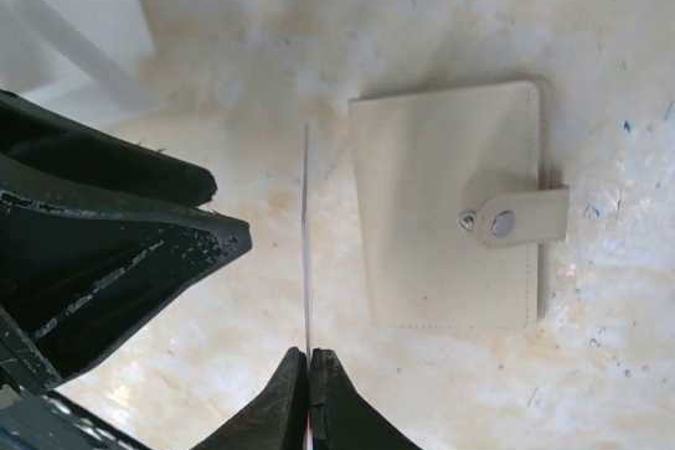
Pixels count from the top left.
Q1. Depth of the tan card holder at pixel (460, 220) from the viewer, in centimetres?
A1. about 22.2 centimetres

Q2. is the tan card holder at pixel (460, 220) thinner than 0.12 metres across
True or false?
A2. true

